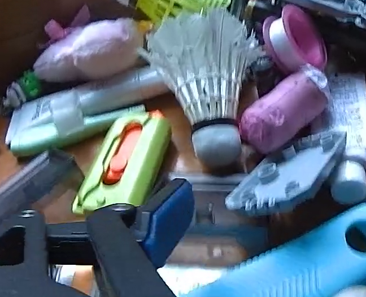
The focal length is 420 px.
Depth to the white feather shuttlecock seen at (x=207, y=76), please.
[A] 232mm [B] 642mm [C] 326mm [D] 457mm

A

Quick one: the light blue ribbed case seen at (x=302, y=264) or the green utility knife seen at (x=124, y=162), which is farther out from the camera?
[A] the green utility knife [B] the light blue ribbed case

A

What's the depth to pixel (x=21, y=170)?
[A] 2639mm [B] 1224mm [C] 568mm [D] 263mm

D

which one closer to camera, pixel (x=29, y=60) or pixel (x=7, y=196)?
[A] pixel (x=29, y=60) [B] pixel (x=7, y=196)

B

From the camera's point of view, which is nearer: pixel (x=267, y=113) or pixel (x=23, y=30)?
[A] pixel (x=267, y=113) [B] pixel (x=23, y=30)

A

